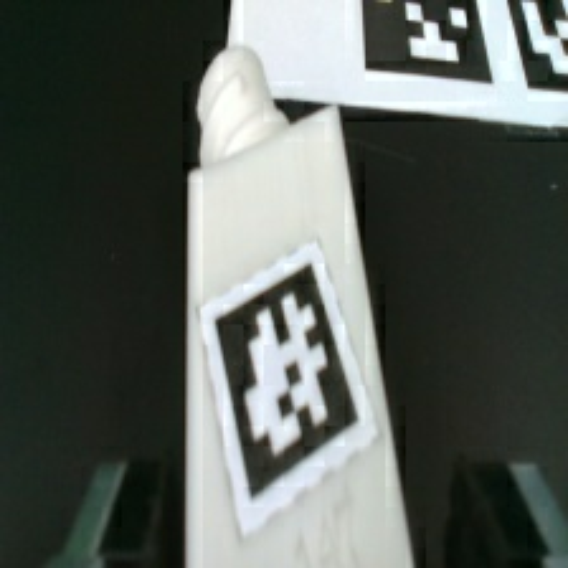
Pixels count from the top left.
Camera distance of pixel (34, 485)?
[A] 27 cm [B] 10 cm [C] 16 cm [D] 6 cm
B
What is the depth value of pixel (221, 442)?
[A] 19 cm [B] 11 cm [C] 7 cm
C
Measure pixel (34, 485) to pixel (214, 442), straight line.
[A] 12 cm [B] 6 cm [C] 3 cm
B
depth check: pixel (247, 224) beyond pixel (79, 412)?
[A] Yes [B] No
B
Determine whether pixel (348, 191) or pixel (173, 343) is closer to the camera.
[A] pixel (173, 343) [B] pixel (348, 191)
B
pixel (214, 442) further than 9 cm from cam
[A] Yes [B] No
B
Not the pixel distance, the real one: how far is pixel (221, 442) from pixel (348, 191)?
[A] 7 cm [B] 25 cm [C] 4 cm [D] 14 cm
C
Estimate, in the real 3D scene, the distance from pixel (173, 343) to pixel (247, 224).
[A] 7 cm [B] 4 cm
B
